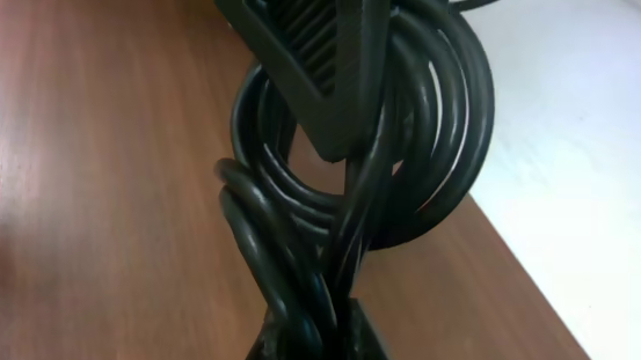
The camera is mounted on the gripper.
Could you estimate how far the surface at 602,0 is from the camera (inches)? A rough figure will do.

20

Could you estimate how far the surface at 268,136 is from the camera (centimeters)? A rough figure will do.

12

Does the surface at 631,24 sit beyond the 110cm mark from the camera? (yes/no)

No.

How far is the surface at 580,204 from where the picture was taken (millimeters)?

537

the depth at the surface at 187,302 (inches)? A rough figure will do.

16

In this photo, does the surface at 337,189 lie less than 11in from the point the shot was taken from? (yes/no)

No.

